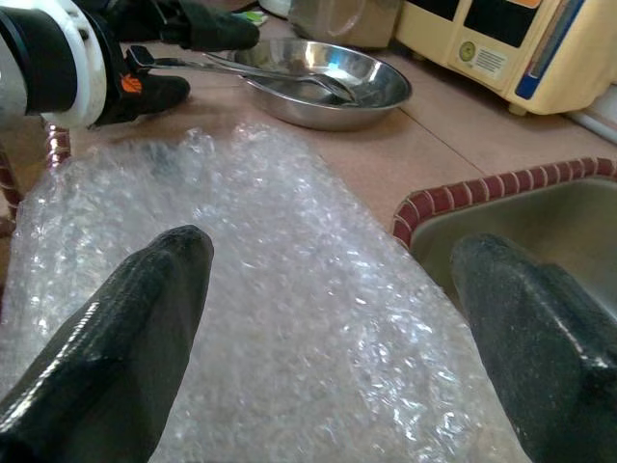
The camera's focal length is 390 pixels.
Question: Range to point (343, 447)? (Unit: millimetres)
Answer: 110

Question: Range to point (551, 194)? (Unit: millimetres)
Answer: 340

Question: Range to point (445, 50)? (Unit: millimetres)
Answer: 426

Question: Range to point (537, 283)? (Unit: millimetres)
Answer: 69

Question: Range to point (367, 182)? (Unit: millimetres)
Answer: 270

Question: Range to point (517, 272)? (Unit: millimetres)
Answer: 74

